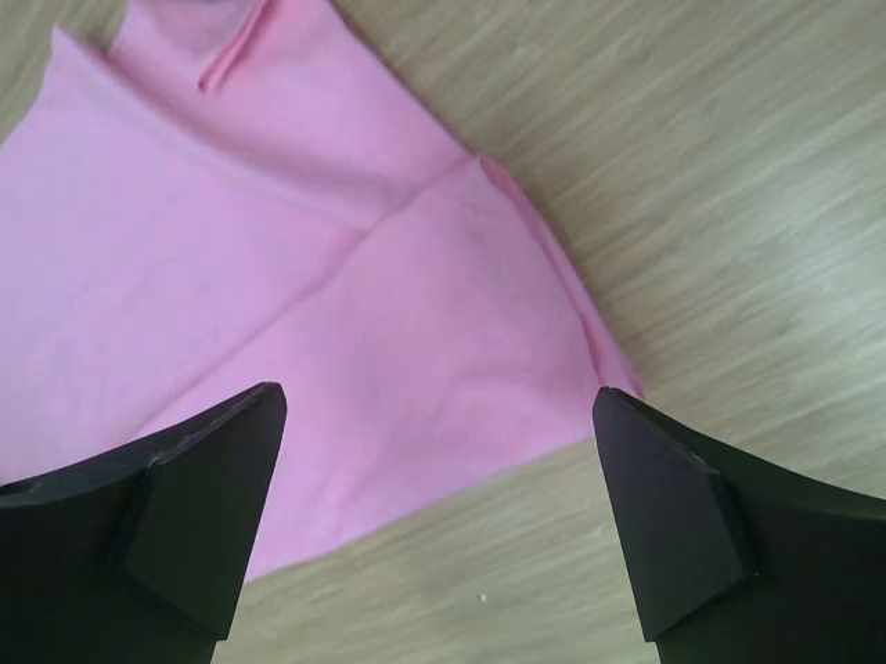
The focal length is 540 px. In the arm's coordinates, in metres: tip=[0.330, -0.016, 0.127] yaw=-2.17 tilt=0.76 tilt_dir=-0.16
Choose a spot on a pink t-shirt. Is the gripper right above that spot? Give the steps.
Pink t-shirt: pixel (236, 208)
Spot straight below the gripper: (531, 324)
Gap right in the picture ≈ -0.166 m
Gap up in the picture ≈ 0.054 m
Picture right, in the arm's axes = (cos(yaw), sin(yaw)) = (cos(-2.17), sin(-2.17)) = (-0.564, -0.826)
Picture up, in the arm's axes = (-sin(yaw), cos(yaw)) = (0.826, -0.564)
Move = gap right · picture right + gap up · picture up = -0.166 · (-0.564, -0.826) + 0.054 · (0.826, -0.564) = (0.138, 0.107) m
New position = tip + move = (0.330, -0.016) + (0.138, 0.107) = (0.468, 0.091) m
Distance to move = √(0.138² + 0.107²) = 0.175 m
Lined up (within 0.02 m)? 0.175 ≥ 0.02, so no
